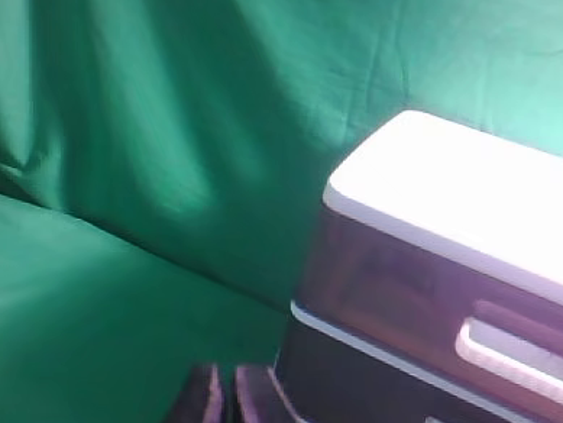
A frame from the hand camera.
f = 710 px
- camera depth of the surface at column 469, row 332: 17.9 inches
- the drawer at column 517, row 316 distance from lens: 17.9 inches
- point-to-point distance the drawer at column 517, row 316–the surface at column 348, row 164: 6.2 inches
